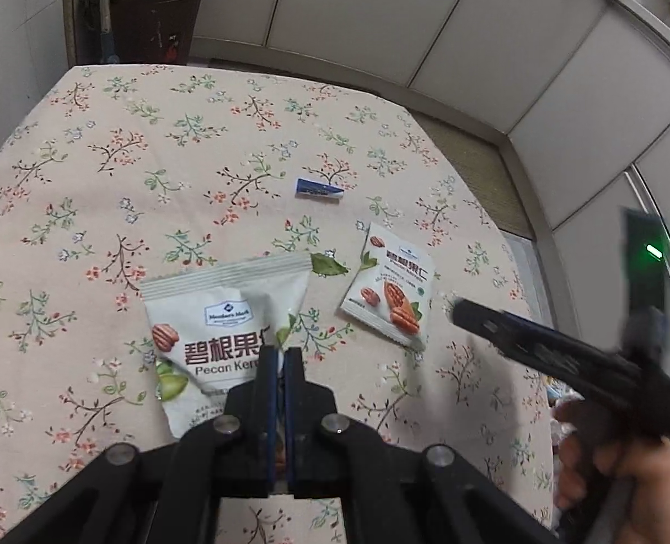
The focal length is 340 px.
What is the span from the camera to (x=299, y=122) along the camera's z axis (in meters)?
0.331

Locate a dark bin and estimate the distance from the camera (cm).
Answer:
[159,9], 38.6 cm

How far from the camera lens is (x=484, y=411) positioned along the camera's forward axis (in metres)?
0.263

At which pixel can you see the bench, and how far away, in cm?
(19,235), 17.6 cm

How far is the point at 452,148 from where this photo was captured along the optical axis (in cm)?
91.4

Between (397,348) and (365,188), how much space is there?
154mm

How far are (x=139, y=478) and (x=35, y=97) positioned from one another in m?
0.635

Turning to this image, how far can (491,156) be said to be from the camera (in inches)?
39.38

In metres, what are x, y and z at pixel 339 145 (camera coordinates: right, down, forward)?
(0.008, -0.131, 0.337)

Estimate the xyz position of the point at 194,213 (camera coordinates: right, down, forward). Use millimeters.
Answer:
(-107, -46, 243)

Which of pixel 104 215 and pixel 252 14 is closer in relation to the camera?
pixel 104 215

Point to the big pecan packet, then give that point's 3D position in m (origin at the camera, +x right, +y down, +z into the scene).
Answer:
(205, 327), at (-0.053, 0.023, 0.131)

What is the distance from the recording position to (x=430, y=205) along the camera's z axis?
348mm

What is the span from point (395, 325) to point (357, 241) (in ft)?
0.264

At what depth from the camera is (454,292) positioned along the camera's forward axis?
306 mm

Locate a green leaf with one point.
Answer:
[327, 264]

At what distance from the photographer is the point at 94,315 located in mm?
182

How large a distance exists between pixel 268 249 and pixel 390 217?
12.6cm

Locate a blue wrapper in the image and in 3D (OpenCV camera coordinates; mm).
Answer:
(321,188), at (-11, -73, 292)

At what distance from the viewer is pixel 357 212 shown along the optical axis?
30.2 centimetres

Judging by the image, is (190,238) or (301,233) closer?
(190,238)

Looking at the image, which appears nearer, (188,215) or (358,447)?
(358,447)
